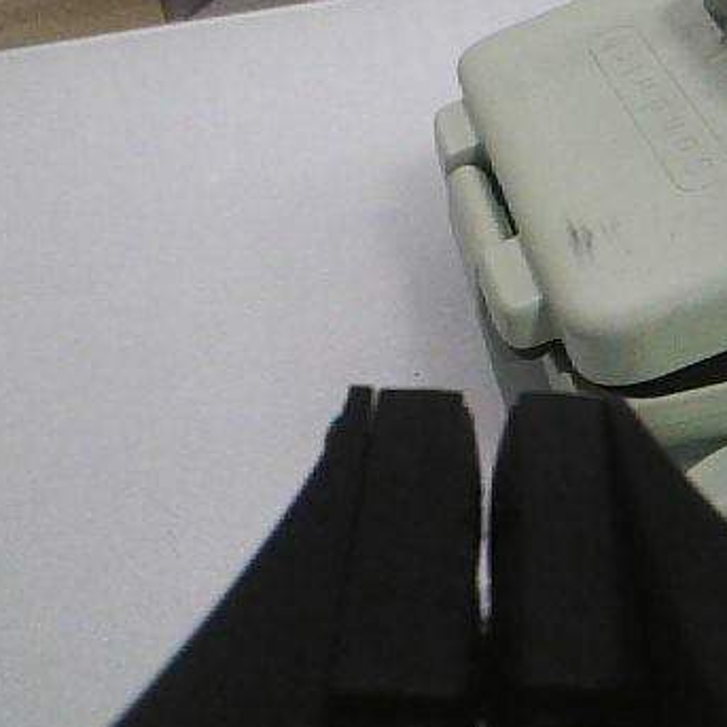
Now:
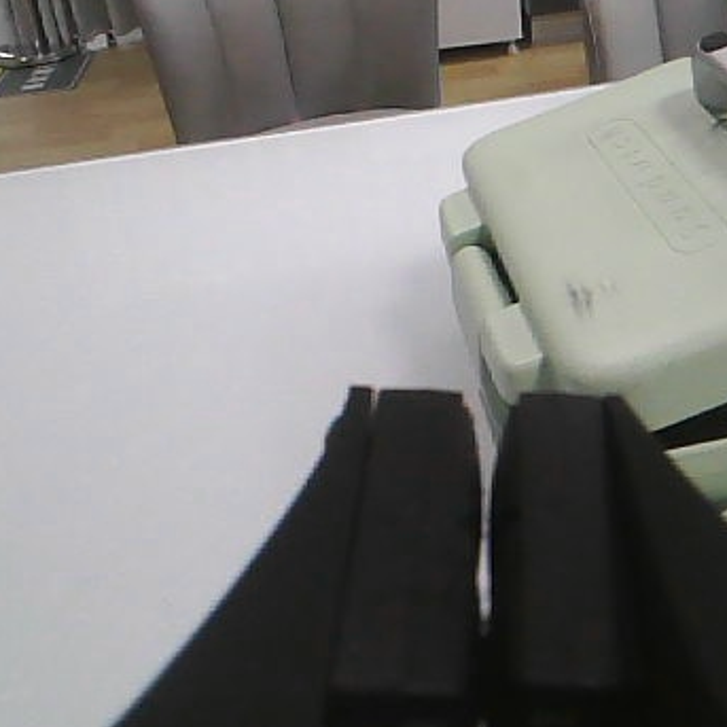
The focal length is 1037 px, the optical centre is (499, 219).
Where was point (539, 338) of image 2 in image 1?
[538, 278]
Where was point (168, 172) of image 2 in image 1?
[150, 54]
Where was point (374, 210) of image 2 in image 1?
[365, 101]
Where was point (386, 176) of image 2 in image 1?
[377, 61]
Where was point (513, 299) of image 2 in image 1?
[512, 231]
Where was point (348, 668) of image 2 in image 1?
on the gripper
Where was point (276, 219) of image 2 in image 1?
[264, 109]
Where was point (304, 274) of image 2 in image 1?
[295, 173]
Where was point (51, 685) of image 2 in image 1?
[63, 617]
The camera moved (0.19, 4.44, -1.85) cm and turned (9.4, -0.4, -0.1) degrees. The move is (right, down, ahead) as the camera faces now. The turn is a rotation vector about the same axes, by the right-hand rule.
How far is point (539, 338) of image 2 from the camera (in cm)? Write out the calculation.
Match in image 1: (538, 278)
Lens distortion: small
Without the rotation = (538, 278) rotated by (-9.4, 0.4, 0.1) degrees = (546, 452)
Parallax in y = 452 - 338 = 114 px
Pixels from centre = 452 - 219 = 233 px
Depth = (focal length * move down - pixels from centre * move ahead) / parallax = (1037 * 4.44 - 233 * (-1.85)) / 114 = (4604.28 - (-431.05)) / 114 = 5035.33 / 114 = 44.2 cm
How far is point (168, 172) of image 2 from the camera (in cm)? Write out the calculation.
Match in image 1: (150, 54)
Lens distortion: small
Without the rotation = (150, 54) rotated by (-9.4, 0.4, 0.1) degrees = (162, 225)
Parallax in y = 225 - 172 = 53 px
Pixels from centre = 225 - 219 = 6 px
Depth = (focal length * move down - pixels from centre * move ahead) / parallax = (1037 * 4.44 - 6 * (-1.85)) / 53 = (4604.28 - (-11.1)) / 53 = 4615.38 / 53 = 87.1 cm
